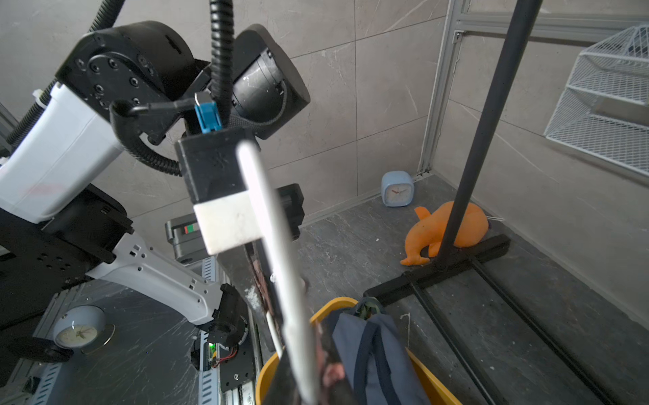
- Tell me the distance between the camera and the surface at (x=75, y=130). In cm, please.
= 19
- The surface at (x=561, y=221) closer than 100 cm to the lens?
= Yes
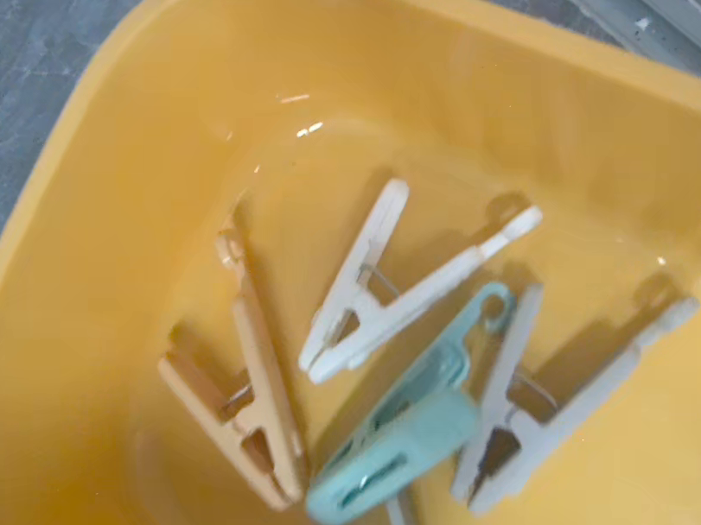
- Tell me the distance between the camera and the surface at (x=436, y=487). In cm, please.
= 16
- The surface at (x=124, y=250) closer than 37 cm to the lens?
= Yes
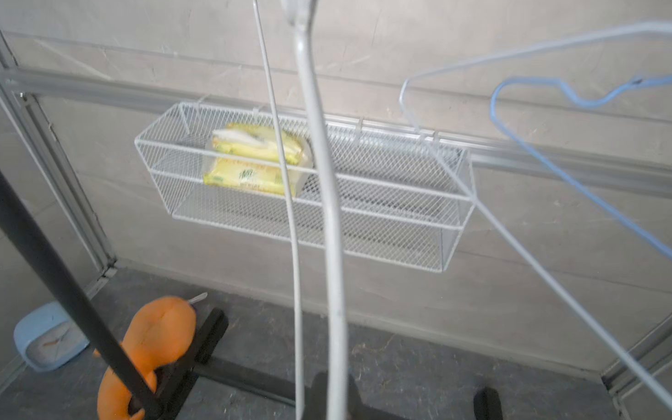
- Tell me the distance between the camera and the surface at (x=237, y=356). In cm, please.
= 61
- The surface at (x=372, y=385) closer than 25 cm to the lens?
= No
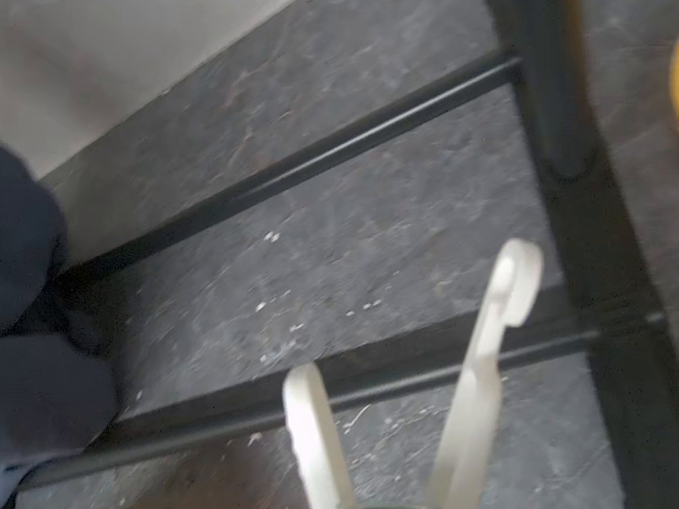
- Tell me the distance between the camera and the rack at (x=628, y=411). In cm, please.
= 18
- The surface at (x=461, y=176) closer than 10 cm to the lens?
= No
